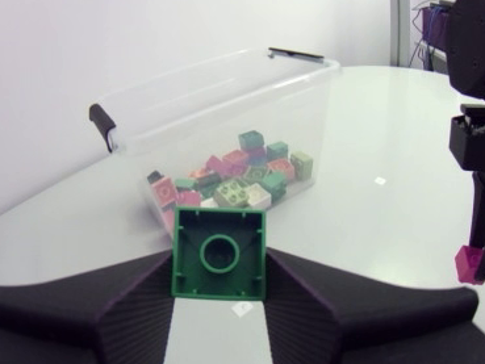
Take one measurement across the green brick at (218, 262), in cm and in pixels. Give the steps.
Actual size ~ 3.1 cm
Edge pixels: (217, 298), (221, 209)
Size in the image = sqrt((221 - 217)**2 + (298 - 209)**2) = 89 px
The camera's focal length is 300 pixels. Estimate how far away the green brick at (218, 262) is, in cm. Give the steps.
Distance from the camera = focal length * actual size / size in the image = 300 * 3.1 / 89 = 10.4 cm
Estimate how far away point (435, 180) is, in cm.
37.8
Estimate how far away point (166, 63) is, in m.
0.631
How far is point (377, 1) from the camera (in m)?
1.057
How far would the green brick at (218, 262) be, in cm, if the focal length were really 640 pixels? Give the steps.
Distance from the camera = focal length * actual size / size in the image = 640 * 3.1 / 89 = 22.3 cm
